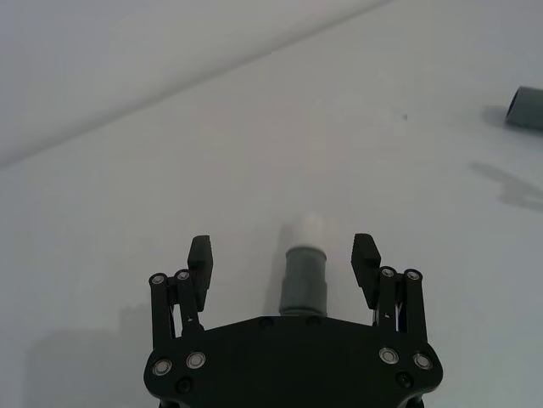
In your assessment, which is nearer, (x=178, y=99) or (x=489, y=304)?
(x=489, y=304)

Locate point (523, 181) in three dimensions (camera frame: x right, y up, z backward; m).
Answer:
(0.197, 0.019, -0.257)

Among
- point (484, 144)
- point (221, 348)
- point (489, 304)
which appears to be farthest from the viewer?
point (484, 144)

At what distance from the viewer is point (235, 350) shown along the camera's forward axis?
0.11 metres

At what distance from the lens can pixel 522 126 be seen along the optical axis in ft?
0.95

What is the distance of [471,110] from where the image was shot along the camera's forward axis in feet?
1.01

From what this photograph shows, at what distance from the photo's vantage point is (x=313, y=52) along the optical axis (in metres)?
0.38

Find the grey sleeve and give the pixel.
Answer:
(305, 280)

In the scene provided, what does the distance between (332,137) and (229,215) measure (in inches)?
4.66

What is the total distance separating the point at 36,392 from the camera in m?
0.18

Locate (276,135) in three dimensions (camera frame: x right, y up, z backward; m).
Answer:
(0.005, 0.063, -0.304)

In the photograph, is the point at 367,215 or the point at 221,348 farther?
the point at 367,215

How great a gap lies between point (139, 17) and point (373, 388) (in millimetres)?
347

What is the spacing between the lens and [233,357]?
10.4 cm

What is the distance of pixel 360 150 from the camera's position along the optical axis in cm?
28.6

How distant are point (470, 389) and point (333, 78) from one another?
0.962 ft

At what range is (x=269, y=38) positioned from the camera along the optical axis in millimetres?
401

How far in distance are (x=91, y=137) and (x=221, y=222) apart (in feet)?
0.57
